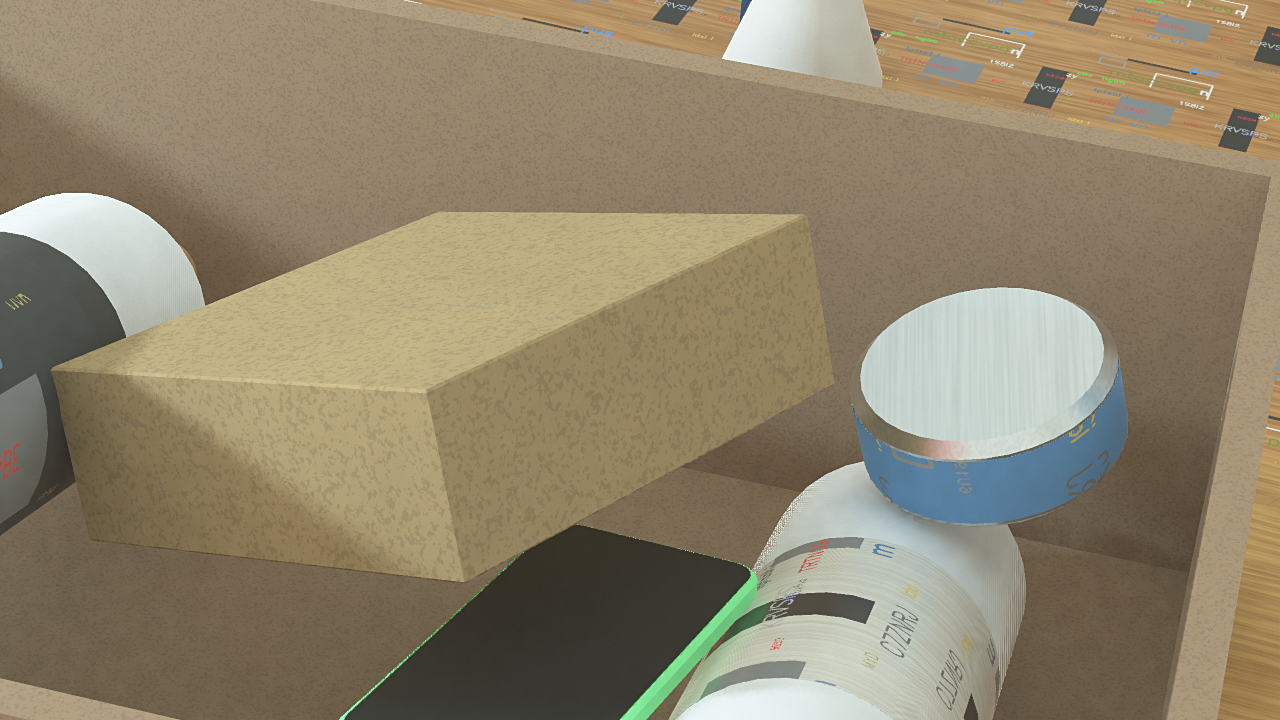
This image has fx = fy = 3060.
### What's the distance from my viewpoint to the bottle at pixel (866, 616)? I need it in metres.
0.880 metres

### What distance separates the spot at (747, 513) from the camera? I need it in metres.
1.127 metres

### distance from camera to the box at pixel (446, 388)? I need it in metres.
0.814 metres

### Tell me the distance between the camera and the can at pixel (990, 407). I need it in metres.
0.943 metres

### Tell me the distance between the camera and the spot at (986, 212). I need it in metres.
1.056 metres

### Would you say the spot at (425, 515) lies more than 1 metre from where the camera is? True or false?
false

### How far does the spot at (885, 251) lie from the point of view of this shot? I need it in metres.
1.075 metres

